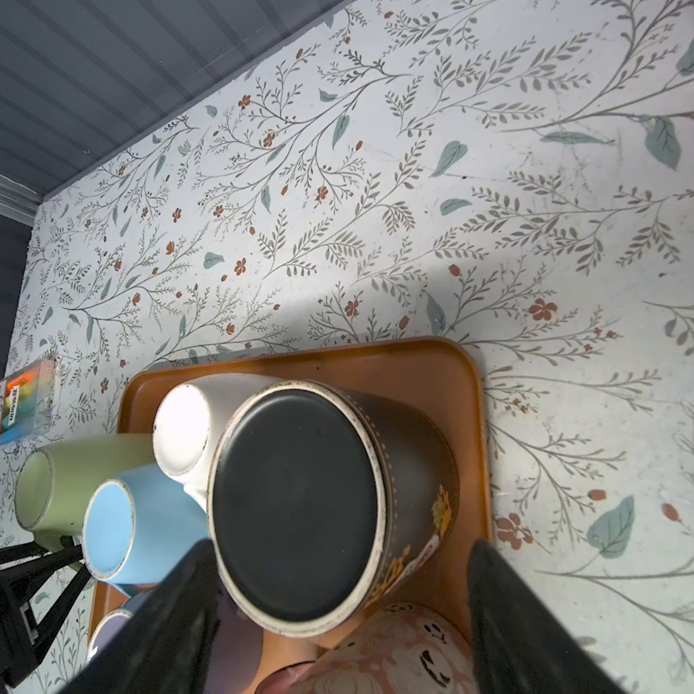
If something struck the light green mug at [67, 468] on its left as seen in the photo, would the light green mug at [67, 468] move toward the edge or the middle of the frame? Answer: the middle
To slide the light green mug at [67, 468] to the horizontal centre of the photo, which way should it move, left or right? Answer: right
